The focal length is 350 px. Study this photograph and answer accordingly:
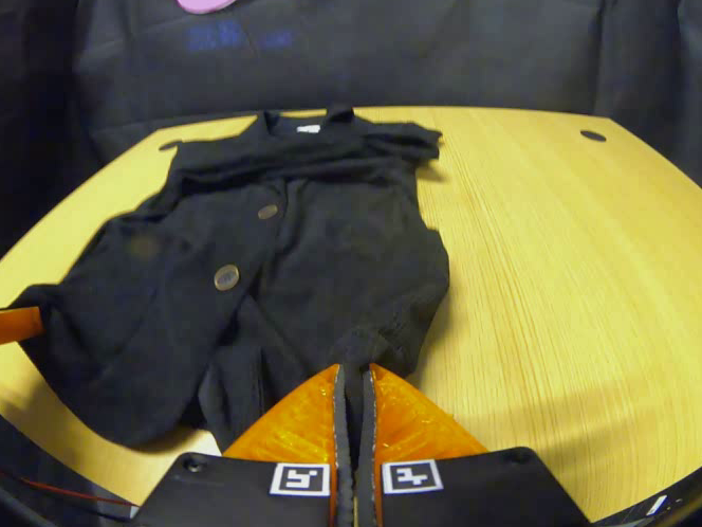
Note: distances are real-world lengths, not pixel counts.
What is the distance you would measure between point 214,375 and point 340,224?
7.58 inches

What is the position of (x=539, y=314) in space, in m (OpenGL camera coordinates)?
(0.141, -0.044, -0.231)

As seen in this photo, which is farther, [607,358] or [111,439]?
[607,358]

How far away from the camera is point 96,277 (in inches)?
10.90

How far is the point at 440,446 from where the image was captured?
87 millimetres

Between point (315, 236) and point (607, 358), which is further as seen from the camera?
point (315, 236)

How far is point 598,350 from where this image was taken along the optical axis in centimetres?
19.7

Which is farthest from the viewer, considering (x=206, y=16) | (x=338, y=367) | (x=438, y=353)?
(x=206, y=16)

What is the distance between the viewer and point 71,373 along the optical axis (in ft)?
0.605

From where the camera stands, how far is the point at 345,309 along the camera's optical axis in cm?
24.7

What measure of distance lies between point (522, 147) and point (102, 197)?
0.660m

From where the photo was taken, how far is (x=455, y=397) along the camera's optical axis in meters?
0.191

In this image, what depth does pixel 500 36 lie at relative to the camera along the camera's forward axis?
1.882ft

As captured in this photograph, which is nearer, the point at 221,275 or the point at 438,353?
the point at 438,353

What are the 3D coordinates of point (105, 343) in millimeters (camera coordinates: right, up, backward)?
(-196, -74, -221)

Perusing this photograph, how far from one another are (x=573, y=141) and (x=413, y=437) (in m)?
0.622

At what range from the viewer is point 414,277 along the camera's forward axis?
259 millimetres

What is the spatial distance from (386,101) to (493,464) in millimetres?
837

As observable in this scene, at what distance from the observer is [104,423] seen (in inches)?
6.51

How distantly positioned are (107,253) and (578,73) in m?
0.991

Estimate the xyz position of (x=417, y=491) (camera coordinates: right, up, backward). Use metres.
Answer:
(0.015, -0.059, -0.062)

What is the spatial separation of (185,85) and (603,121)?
107.0cm

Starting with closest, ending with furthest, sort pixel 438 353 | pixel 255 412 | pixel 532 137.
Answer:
pixel 255 412 → pixel 438 353 → pixel 532 137
